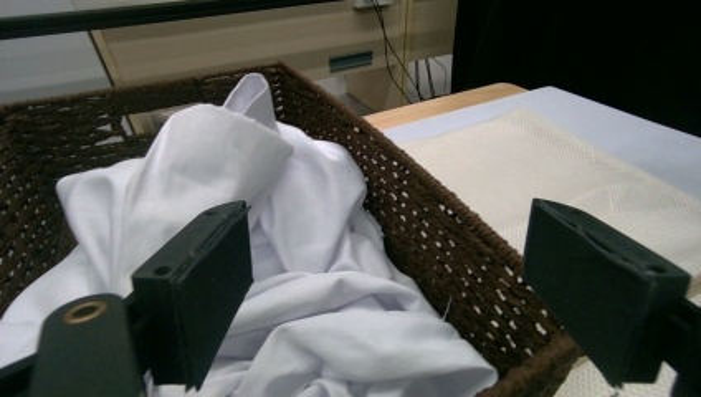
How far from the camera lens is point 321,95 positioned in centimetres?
32.0

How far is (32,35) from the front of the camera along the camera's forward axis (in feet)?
2.704

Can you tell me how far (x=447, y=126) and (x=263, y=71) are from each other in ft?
0.892

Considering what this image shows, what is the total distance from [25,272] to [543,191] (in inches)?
18.59

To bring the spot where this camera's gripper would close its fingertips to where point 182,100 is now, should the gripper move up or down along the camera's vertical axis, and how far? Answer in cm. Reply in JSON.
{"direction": "up", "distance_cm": 10.5}

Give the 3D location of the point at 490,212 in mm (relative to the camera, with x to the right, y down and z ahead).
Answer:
(141, 14, 364)

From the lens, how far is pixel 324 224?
0.242 meters

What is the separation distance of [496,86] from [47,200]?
69.4 cm

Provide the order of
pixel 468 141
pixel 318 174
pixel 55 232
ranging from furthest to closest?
1. pixel 468 141
2. pixel 55 232
3. pixel 318 174

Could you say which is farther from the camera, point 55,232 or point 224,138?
point 55,232

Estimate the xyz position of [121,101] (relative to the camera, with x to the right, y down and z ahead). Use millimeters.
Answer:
(-216, -91, 335)

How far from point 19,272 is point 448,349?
0.984 feet

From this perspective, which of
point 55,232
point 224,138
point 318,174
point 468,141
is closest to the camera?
point 224,138

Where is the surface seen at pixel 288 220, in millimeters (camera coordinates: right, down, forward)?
(-41, 14, 235)

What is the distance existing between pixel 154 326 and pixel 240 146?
0.144m

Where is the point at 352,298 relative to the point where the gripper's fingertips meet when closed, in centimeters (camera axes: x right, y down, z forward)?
(-0.8, 4.7, 8.3)

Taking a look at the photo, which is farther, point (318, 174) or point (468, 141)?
point (468, 141)

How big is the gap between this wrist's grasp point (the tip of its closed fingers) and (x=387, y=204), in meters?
0.151

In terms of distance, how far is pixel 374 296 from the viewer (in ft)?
0.659

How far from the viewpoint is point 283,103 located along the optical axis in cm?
40.1

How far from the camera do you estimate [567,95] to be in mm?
607

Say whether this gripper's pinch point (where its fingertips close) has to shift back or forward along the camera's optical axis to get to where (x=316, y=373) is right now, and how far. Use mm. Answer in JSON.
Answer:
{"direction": "forward", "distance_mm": 64}

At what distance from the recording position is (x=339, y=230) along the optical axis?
0.794ft

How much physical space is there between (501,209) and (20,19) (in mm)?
1071

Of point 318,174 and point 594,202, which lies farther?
point 594,202

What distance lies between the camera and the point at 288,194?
238mm

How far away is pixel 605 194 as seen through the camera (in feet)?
1.227
